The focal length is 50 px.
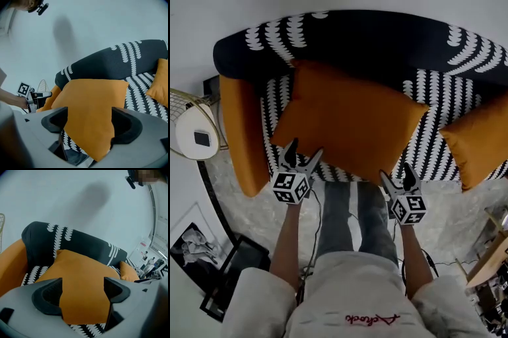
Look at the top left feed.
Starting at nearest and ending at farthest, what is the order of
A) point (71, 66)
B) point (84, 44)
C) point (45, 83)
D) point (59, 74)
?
1. point (84, 44)
2. point (71, 66)
3. point (59, 74)
4. point (45, 83)

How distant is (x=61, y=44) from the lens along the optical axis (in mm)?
411

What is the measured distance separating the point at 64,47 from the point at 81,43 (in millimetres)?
186

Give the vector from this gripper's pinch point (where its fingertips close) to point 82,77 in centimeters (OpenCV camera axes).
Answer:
(-1.6, -11.3, 39.7)

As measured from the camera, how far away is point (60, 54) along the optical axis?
1.598ft

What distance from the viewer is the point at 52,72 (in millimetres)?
666

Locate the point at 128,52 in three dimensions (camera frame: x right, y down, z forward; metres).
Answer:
(0.346, -0.251, 0.257)

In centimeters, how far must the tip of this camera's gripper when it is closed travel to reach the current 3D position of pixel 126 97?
30.5

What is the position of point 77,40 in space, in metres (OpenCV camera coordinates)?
(-0.068, -0.402, 0.367)

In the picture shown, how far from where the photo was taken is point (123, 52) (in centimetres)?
27.4

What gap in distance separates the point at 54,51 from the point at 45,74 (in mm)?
448

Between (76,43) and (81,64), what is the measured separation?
0.700 feet

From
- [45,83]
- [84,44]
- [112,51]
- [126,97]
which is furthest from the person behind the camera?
[45,83]

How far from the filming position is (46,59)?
0.55 meters

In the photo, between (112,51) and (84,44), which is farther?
(84,44)

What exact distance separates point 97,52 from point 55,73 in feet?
2.06

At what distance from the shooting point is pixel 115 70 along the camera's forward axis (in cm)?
36.4

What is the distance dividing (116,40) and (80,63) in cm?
39.4

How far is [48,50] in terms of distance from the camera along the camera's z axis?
46.4cm

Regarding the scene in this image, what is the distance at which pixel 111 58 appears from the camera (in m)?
0.34

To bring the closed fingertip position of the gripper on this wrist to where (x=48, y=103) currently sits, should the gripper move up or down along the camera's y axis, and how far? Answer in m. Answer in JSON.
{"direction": "down", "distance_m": 0.165}

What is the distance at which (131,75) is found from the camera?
332 millimetres

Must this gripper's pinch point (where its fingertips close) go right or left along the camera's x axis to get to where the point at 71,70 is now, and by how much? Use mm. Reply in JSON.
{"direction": "left", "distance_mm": 144}

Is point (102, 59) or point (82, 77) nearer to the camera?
point (102, 59)

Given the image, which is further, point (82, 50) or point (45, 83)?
point (45, 83)

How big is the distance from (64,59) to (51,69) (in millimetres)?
273

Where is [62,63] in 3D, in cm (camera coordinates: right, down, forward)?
(-26.7, -24.9, 55.4)
